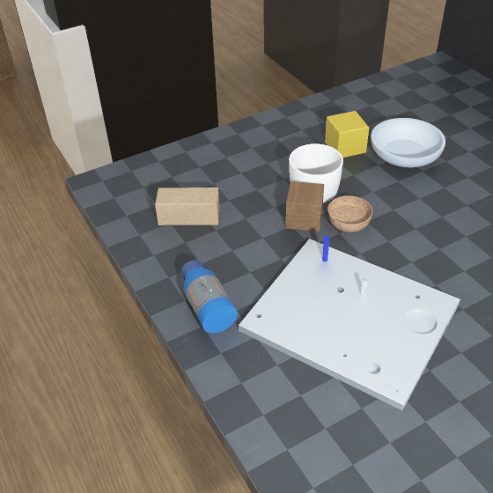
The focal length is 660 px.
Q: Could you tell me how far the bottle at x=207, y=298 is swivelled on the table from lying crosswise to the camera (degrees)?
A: 66 degrees
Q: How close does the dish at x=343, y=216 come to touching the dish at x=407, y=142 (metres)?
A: 0.102m
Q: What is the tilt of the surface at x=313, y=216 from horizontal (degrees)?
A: 90 degrees
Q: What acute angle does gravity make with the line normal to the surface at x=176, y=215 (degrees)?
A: 90 degrees
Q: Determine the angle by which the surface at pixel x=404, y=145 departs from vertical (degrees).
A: 90 degrees
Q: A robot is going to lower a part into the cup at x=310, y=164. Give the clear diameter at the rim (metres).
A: 0.073m
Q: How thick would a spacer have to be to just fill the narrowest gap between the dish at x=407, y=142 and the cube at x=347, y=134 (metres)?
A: 0.005m
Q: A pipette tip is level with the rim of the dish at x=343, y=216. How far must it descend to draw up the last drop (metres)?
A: 0.014m
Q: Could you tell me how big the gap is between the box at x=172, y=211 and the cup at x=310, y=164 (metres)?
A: 0.108m
